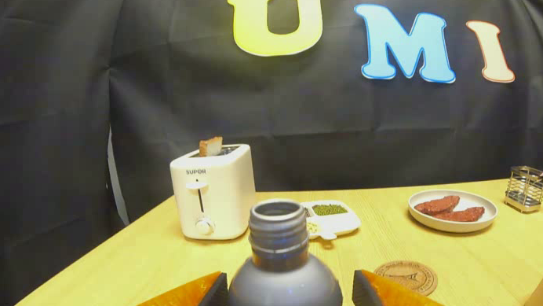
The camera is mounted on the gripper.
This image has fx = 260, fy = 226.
Range to the bottle at (x=285, y=299)?
(a) 6.0 centimetres (b) 9.6 centimetres
(b) 9.6 centimetres

Range to the wooden table at (x=490, y=259)?
(a) 48.9 centimetres (b) 23.5 centimetres
(b) 23.5 centimetres

Range to the white toaster at (x=213, y=191)?
(a) 253.0 centimetres (b) 136.0 centimetres (c) 39.3 centimetres (d) 73.1 centimetres
(c) 39.3 centimetres

Range to the round coaster at (x=405, y=276)?
(a) 11.7 centimetres (b) 8.0 centimetres (c) 25.5 centimetres (d) 17.3 centimetres
(c) 25.5 centimetres

Range to the small dish at (x=332, y=219)?
(a) 24.4 centimetres (b) 83.7 centimetres (c) 45.2 centimetres (d) 13.2 centimetres
(c) 45.2 centimetres

Range to the surface at (x=486, y=191)?
(a) 26.4 centimetres (b) 190.9 centimetres (c) 98.7 centimetres (d) 51.0 centimetres
(d) 51.0 centimetres

